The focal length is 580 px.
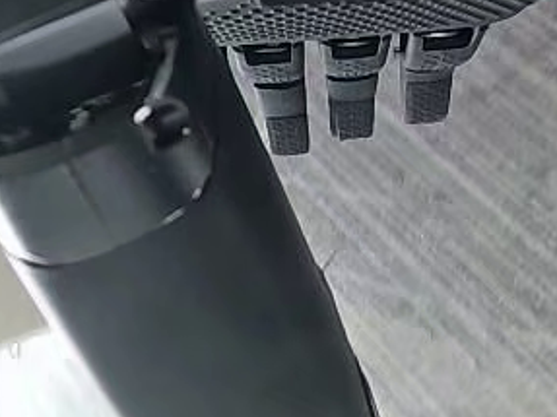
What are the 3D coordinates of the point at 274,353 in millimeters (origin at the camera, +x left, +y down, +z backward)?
(1, 19, -77)

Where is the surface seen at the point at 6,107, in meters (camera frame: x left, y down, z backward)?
(0.030, -0.011, -0.063)

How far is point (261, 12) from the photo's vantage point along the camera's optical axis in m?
0.083

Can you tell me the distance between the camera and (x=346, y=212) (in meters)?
0.803

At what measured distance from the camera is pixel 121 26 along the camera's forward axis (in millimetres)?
61

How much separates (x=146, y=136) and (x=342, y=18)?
0.044 meters

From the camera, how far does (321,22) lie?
92 millimetres

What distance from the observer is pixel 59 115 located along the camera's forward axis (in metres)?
0.065

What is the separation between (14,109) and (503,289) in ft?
2.270

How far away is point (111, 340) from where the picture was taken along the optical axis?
0.230 ft

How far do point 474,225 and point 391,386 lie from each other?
276mm

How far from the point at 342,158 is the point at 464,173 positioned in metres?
0.170

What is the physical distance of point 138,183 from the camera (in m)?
0.063

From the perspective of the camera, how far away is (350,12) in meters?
0.089

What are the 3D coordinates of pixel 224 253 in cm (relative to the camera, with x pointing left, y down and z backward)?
(0.7, 0.5, -7.0)

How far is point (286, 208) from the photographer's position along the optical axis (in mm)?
80

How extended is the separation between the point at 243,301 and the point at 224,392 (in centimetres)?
1.3
